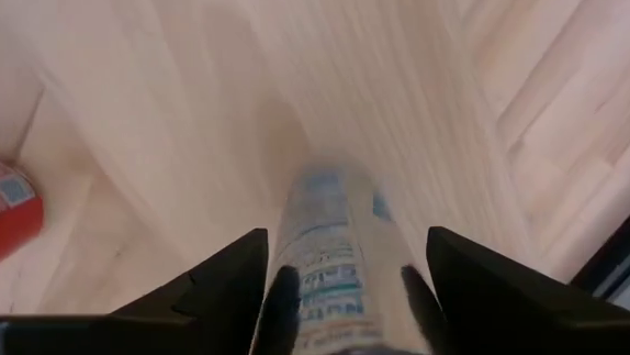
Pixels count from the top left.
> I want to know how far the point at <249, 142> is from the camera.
19.0 centimetres
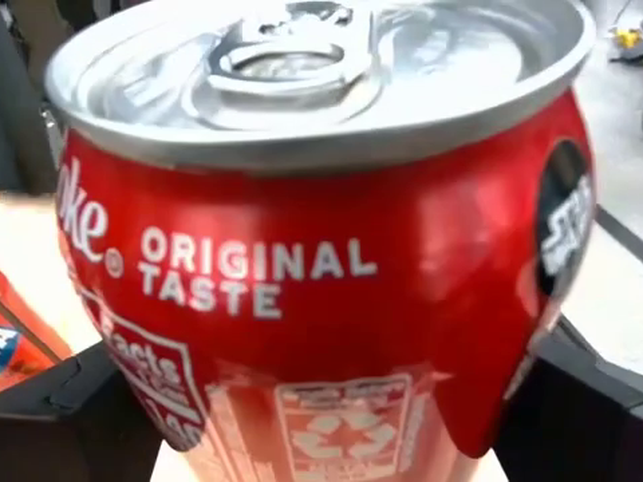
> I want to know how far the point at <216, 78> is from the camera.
6.2 centimetres
